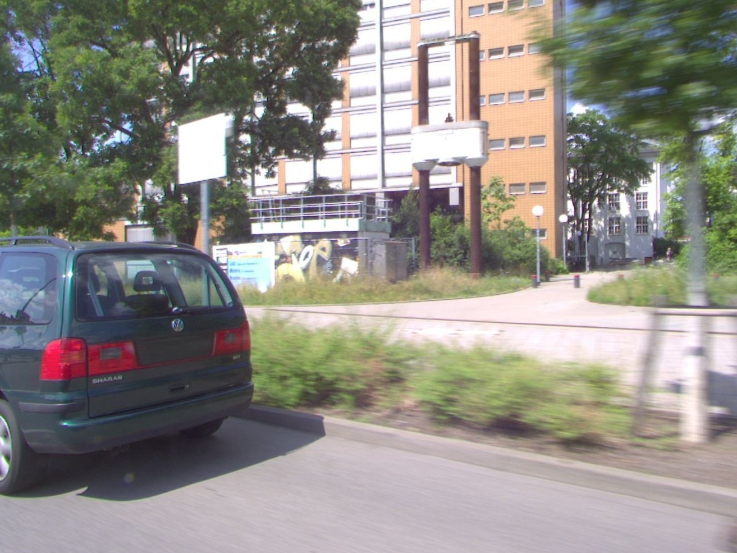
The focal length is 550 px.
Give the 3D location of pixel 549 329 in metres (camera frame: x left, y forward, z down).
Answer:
(-3.51, 10.41, 0.99)

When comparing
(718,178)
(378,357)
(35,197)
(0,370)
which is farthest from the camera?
(718,178)

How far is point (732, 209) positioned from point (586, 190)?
3273 centimetres

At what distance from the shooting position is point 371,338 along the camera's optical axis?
6.82 metres

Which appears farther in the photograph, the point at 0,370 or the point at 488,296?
the point at 488,296

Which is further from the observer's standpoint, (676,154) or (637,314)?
(637,314)

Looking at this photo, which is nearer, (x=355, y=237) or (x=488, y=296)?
(x=488, y=296)

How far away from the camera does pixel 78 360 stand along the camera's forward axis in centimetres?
350

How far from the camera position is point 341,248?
19160 mm

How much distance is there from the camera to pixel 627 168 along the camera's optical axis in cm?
6435

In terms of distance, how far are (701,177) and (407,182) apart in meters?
44.7

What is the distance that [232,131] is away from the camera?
7.04m

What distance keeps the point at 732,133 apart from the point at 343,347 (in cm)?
436

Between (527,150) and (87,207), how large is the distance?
32.3 metres

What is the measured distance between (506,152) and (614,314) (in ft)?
112

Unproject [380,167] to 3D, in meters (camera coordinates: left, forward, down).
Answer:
(-1.10, 48.77, -9.35)

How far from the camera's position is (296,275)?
825 inches

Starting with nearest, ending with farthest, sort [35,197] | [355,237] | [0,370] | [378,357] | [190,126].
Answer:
[0,370] < [378,357] < [190,126] < [35,197] < [355,237]

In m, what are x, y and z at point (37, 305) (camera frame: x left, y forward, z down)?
(2.33, 4.10, 0.19)

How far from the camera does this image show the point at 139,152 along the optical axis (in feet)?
83.2

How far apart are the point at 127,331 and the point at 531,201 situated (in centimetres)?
4308

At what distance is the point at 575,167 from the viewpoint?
224 ft

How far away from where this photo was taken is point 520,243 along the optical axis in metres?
31.1
